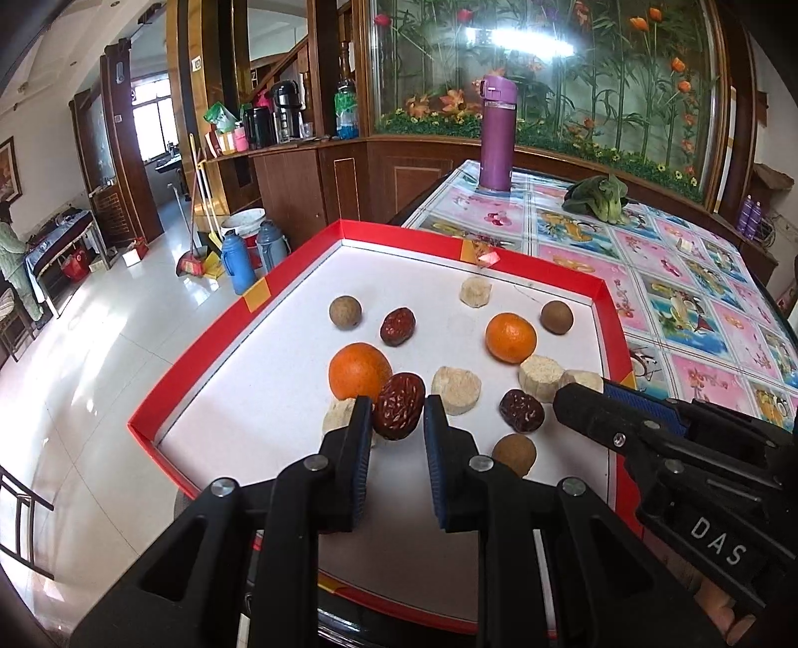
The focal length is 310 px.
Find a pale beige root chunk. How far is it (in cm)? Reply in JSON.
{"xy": [458, 388], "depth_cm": 15.7}
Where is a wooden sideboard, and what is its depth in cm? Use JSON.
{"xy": [311, 185], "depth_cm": 134.9}
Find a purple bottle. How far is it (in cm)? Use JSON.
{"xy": [497, 90], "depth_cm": 38.7}
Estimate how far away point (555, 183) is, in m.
0.569
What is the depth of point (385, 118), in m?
1.238
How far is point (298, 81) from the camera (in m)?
1.291
